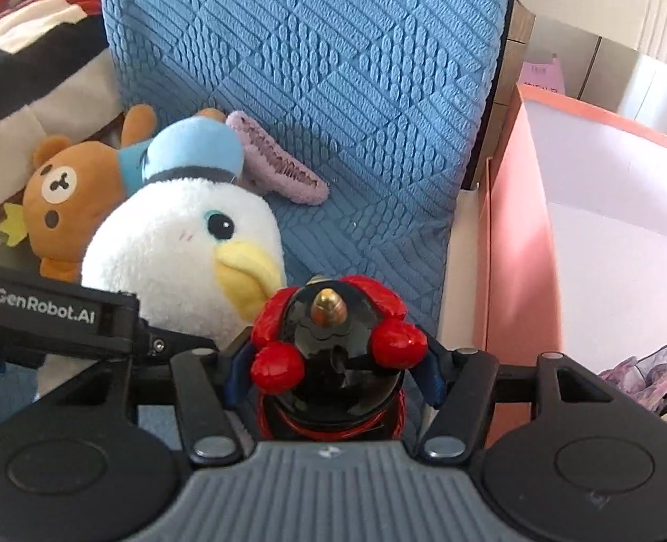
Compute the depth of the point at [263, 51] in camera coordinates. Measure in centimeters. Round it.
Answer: That's 25 cm.
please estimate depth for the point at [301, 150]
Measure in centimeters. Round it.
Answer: I'd estimate 32 cm.
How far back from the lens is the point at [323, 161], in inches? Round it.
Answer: Looks like 13 in.
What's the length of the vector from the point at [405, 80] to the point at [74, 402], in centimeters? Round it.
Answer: They're about 27 cm apart.
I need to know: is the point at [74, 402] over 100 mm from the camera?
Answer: nope
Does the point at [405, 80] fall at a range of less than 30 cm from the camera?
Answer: yep
